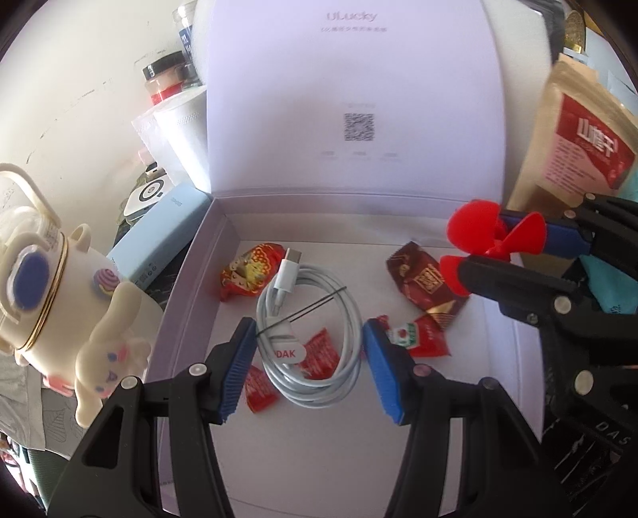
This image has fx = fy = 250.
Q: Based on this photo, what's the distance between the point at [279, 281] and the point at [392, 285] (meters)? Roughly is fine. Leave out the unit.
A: 0.10
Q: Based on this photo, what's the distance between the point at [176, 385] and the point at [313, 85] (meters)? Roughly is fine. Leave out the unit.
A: 0.18
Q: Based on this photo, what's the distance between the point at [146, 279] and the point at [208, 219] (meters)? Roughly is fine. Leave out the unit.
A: 0.10
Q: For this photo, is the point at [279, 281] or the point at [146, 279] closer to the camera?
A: point at [279, 281]
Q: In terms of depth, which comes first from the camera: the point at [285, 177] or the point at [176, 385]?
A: point at [176, 385]
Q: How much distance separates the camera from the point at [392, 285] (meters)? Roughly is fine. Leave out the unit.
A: 0.18
